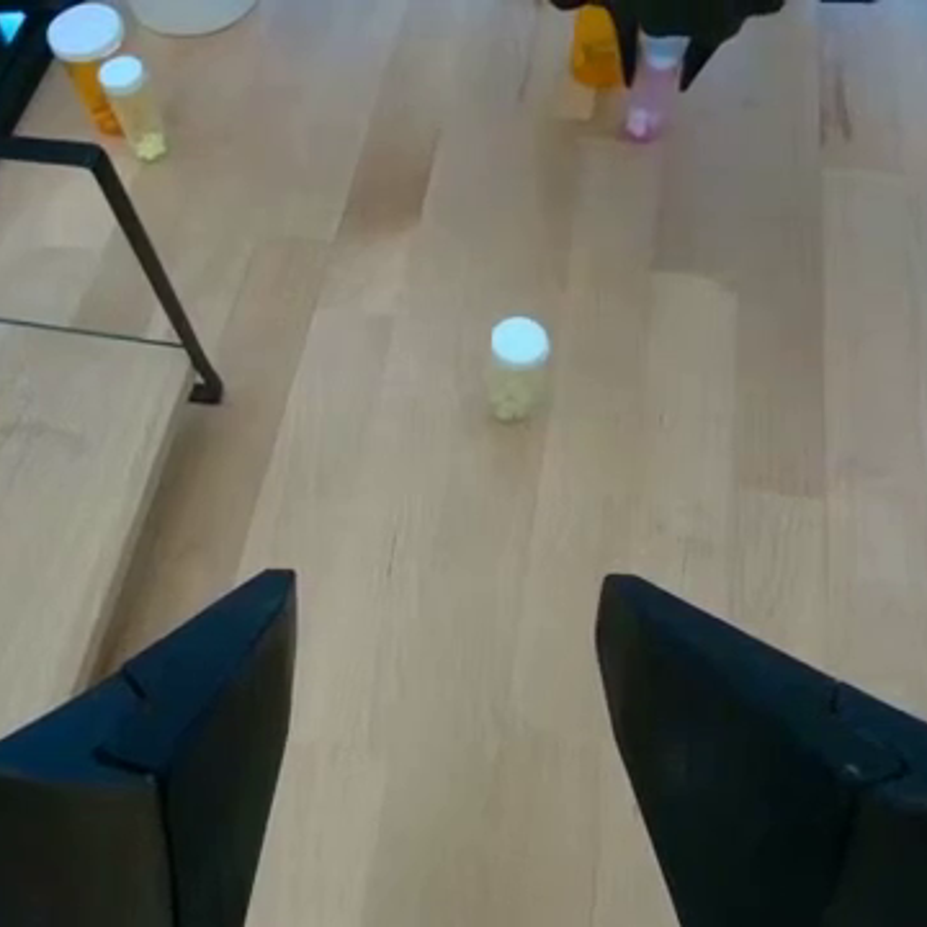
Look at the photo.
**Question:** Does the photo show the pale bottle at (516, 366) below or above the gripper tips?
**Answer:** above

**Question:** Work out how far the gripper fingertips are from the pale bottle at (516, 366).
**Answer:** 296 millimetres

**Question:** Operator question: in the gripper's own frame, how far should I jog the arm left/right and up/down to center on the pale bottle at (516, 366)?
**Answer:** right 55 millimetres, then down 33 millimetres

